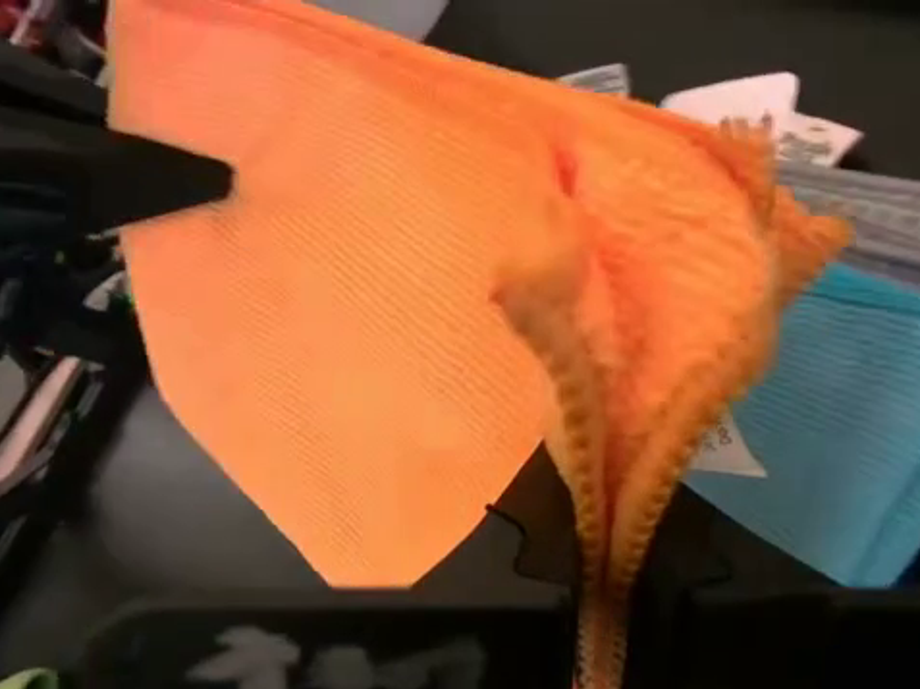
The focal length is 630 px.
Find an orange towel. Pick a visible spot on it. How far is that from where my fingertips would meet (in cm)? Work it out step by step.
Where the fingertips would meet: pixel (579, 457), depth ~ 10.9 cm
Orange towel: pixel (467, 199), depth ~ 13.8 cm
Forward = object depth - fingertip depth = 13.8 - 10.9 = 2.9 cm
Right of the fingertips ~ -2.2 cm
Down from the fingertips ~ -5.2 cm
Distance = sqrt(forward**2 + right**2 + down**2) = sqrt(2.9**2 + (-2.2)**2 + (-5.2)**2) = 6.3 cm
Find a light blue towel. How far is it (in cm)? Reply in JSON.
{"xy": [878, 412], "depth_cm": 13.4}
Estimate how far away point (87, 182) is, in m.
0.15
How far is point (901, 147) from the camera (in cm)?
18.1
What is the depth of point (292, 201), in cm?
16.4
